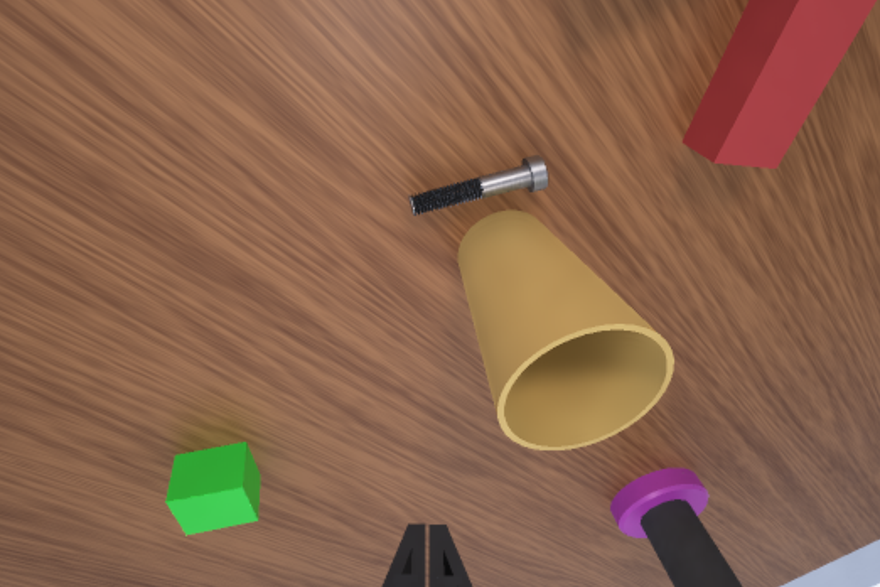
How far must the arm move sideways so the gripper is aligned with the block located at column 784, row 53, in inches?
For the block located at column 784, row 53: 6.4 inches right.
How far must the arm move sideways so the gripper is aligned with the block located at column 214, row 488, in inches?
For the block located at column 214, row 488: 5.4 inches left.
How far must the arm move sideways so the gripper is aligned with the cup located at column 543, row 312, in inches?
For the cup located at column 543, row 312: 1.9 inches right.
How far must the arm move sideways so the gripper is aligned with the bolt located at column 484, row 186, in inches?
For the bolt located at column 484, row 186: 1.2 inches right.
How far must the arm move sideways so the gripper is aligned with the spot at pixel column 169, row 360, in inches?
For the spot at pixel column 169, row 360: 6.1 inches left.
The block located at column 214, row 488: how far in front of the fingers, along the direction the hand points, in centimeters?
15.5 centimeters ahead.
